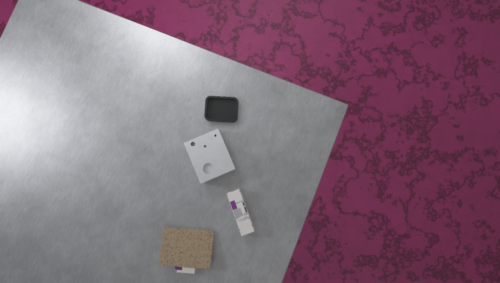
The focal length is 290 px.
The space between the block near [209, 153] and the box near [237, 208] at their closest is 42 millimetres.
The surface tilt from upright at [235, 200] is 90 deg.
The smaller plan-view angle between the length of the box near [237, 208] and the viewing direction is 19 deg.
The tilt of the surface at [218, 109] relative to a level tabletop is 0 deg.
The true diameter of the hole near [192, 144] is 10 millimetres.
